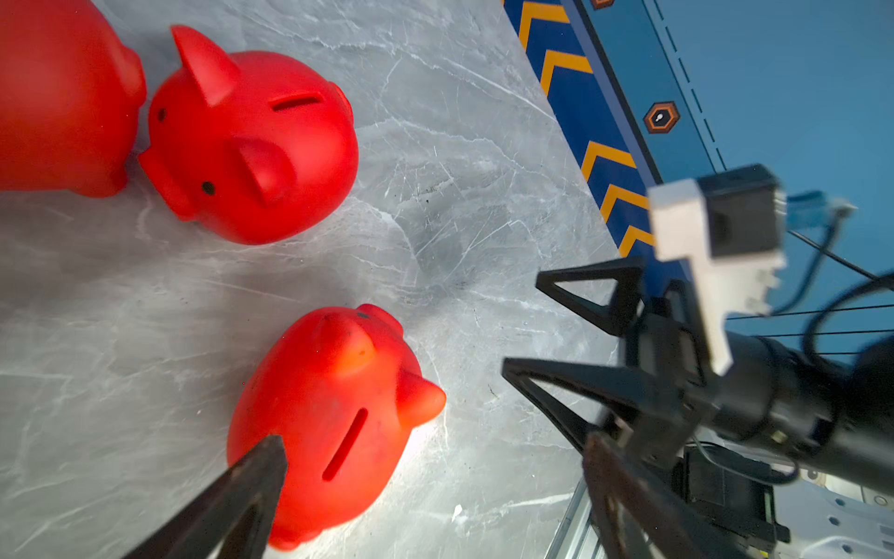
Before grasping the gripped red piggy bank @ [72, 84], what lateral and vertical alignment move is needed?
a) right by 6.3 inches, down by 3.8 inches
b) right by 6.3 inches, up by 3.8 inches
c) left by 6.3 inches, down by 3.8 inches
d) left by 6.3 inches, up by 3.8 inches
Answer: d
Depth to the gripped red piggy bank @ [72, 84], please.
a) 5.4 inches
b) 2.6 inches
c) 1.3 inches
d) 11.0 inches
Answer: a
